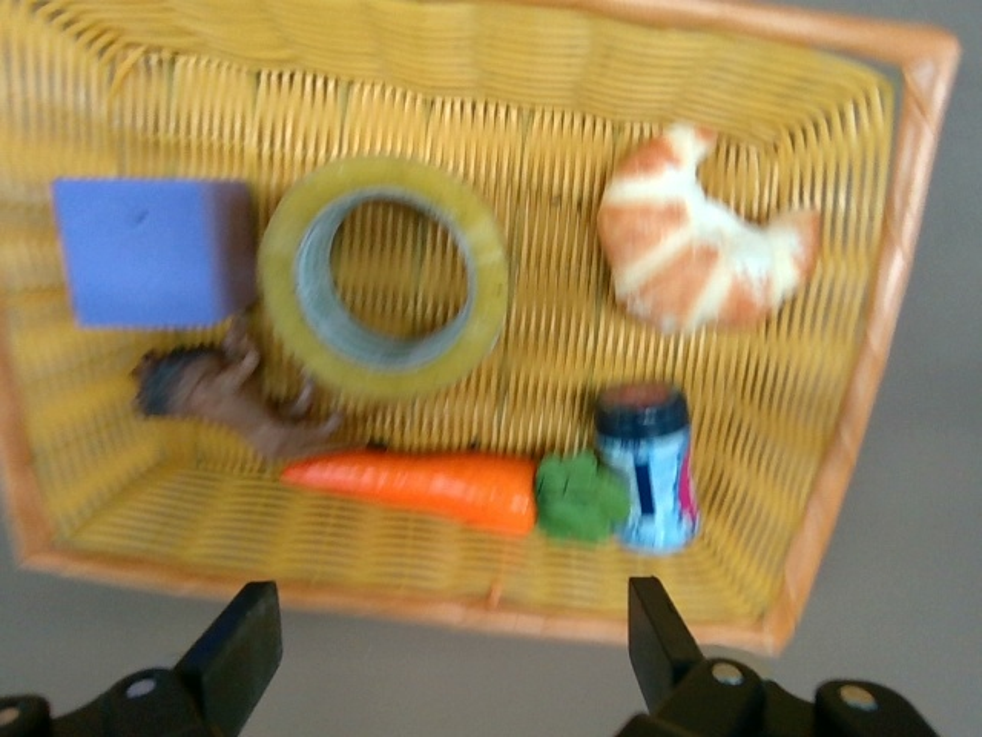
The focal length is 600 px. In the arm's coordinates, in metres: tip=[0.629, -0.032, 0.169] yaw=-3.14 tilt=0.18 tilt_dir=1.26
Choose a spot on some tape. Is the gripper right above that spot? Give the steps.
Tape: at (362, 361)
Where the gripper would land: (488, 390)
Gap right in the image ≈ -0.058 m
Gap up in the image ≈ 0.028 m
Image right, in the arm's axes = (cos(yaw), sin(yaw)) = (cos(-3.14), sin(-3.14)) = (-1.000, -0.002)
Image up, in the arm's axes = (-sin(yaw), cos(yaw)) = (0.002, -1.000)
Move = gap right × image right + gap up × image up = -0.058 × (-1.000, -0.002) + 0.028 × (0.002, -1.000) = (0.058, -0.028) m
Target = tip + move = (0.629, -0.032) + (0.058, -0.028) = (0.687, -0.060) m
Length of the move = √(0.058² + (-0.028)²) = 0.064 m
Lined up (within 0.02 m)? 0.064 ≥ 0.02, so no
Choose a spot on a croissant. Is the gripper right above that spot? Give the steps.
Croissant: at (694, 267)
Where the gripper would land: (488, 390)
Gap right in the image ≈ 0.093 m
Gap up in the image ≈ 0.073 m
Image right, in the arm's axes = (cos(yaw), sin(yaw)) = (cos(-3.14), sin(-3.14)) = (-1.000, -0.002)
Image up, in the arm's axes = (-sin(yaw), cos(yaw)) = (0.002, -1.000)
Move = gap right × image right + gap up × image up = 0.093 × (-1.000, -0.002) + 0.073 × (0.002, -1.000) = (-0.093, -0.073) m
Target = tip + move = (0.629, -0.032) + (-0.093, -0.073) = (0.536, -0.105) m
Length of the move = √((-0.093)² + (-0.073)²) = 0.118 m
Lined up (within 0.02 m)? 0.118 ≥ 0.02, so no
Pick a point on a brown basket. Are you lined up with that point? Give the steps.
Brown basket: at (523, 99)
Where the gripper would land: (488, 390)
Gap right in the image ≈ 0.018 m
Gap up in the image ≈ 0.148 m
Image right, in the arm's axes = (cos(yaw), sin(yaw)) = (cos(-3.14), sin(-3.14)) = (-1.000, -0.002)
Image up, in the arm's axes = (-sin(yaw), cos(yaw)) = (0.002, -1.000)
Move = gap right × image right + gap up × image up = 0.018 × (-1.000, -0.002) + 0.148 × (0.002, -1.000) = (-0.018, -0.148) m
Target = tip + move = (0.629, -0.032) + (-0.018, -0.148) = (0.611, -0.180) m
Length of the move = √((-0.018)² + (-0.148)²) = 0.149 m
Lined up (within 0.02 m)? 0.149 ≥ 0.02, so no
